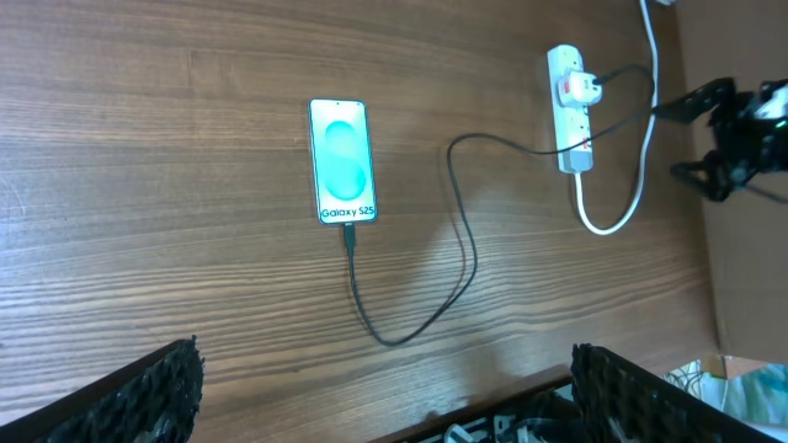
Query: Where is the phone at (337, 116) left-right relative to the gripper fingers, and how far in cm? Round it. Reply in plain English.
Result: Centering the tool tip on the phone calls for a sideways translation of 7cm to the left.
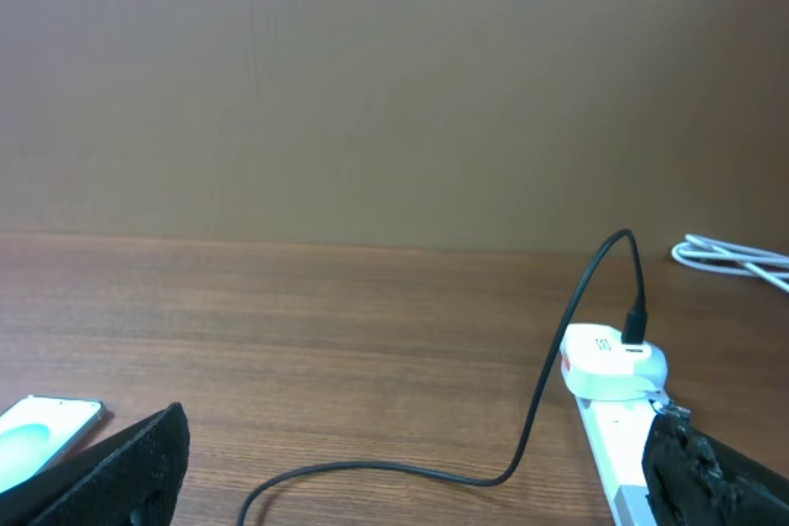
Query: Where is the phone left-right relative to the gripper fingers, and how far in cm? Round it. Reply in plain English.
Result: Centering the tool tip on the phone calls for a sideways translation of 26cm to the left.
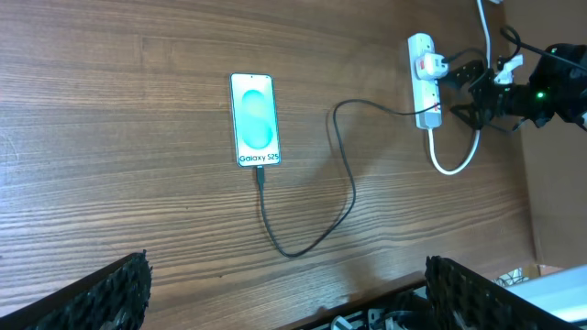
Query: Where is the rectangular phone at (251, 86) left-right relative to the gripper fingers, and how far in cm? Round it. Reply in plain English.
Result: Centering the tool tip on the rectangular phone calls for a sideways translation of 7cm to the left.
